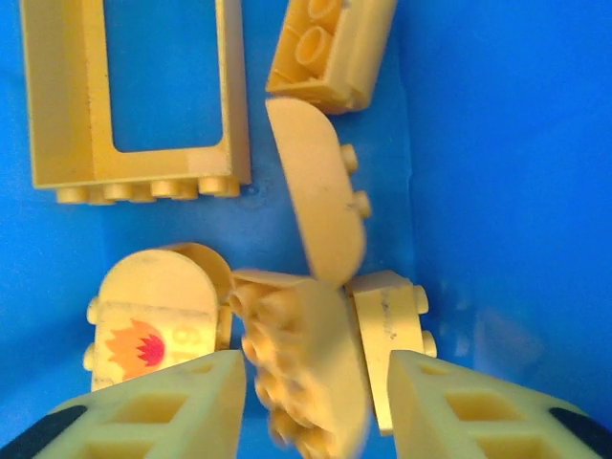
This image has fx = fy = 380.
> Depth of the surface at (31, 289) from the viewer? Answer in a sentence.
The camera's distance to the surface at (31, 289) comes out to 12.2 cm.
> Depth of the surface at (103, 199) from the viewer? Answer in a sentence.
The camera's distance to the surface at (103, 199) comes out to 13.8 cm.
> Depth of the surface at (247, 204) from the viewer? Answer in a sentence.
The camera's distance to the surface at (247, 204) comes out to 15.2 cm.
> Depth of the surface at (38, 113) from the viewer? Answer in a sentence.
The camera's distance to the surface at (38, 113) comes out to 12.6 cm.
